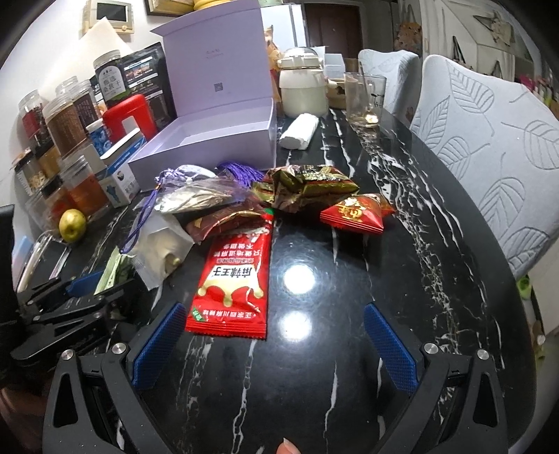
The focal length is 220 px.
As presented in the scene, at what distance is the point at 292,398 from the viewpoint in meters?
0.104

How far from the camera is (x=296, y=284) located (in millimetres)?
159

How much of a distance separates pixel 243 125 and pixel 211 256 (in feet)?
1.163

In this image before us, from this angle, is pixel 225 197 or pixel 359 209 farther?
pixel 225 197

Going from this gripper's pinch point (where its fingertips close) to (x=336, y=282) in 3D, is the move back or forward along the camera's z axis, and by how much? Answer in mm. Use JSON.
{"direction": "forward", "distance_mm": 26}

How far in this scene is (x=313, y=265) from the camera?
0.169 m

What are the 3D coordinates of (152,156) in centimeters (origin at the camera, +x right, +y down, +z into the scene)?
(-17.1, -11.5, 25.1)

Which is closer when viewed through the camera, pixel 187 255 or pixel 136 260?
pixel 136 260

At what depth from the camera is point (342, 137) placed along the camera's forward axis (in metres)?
0.328

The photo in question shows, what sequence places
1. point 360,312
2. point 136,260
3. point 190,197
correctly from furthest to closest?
point 190,197 > point 136,260 > point 360,312

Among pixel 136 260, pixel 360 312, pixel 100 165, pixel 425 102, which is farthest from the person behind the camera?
pixel 425 102

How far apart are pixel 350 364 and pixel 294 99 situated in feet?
1.434

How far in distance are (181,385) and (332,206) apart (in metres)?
0.177

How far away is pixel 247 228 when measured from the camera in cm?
19.1

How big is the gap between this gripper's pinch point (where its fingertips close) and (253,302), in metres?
0.024

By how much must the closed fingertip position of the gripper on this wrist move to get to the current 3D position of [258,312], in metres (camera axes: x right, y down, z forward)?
(-0.012, 0.014, 0.011)

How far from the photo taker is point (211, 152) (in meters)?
0.253

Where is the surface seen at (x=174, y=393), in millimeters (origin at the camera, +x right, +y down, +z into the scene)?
(-69, 108, 109)

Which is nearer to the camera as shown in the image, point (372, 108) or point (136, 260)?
point (136, 260)

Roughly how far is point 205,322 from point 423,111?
53.6cm

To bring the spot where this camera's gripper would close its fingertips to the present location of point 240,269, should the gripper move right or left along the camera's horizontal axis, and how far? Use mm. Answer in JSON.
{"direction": "left", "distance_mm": 27}

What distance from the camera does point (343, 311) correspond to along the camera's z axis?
0.456 feet

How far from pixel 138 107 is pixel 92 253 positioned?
0.274 metres

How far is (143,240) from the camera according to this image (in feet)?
0.543

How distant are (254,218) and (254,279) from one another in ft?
0.204

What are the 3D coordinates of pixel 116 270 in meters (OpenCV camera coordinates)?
(-0.146, 0.029, 0.158)

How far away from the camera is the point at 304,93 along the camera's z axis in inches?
13.69
